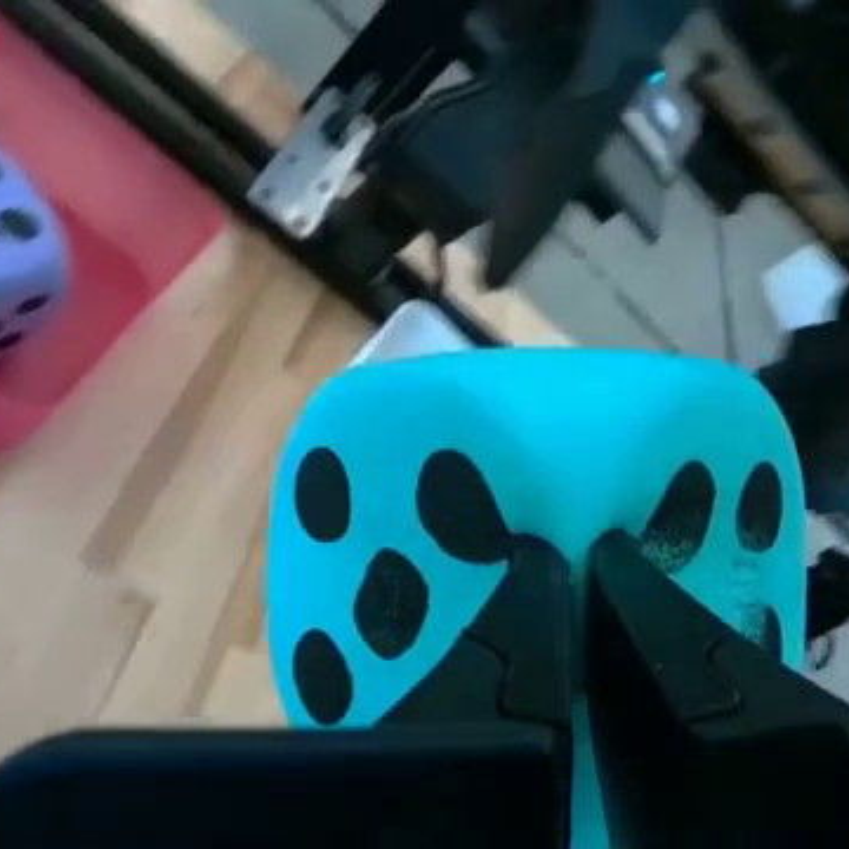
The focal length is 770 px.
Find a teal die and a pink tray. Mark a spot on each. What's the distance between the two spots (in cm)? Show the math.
Teal die: at (456, 451), depth ≈ 11.6 cm
Pink tray: at (142, 215), depth ≈ 47.2 cm
Difference in the image plane ≈ 25.6 cm
Depth difference = 47.2 − 11.6 = 35.6 cm
Straight-line distance = √(difference in the image plane² + depth difference²) = √(25.6² + 35.6²) = 43.8 cm
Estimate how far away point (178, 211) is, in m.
0.492
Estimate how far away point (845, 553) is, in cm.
80.0
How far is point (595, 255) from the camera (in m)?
3.069
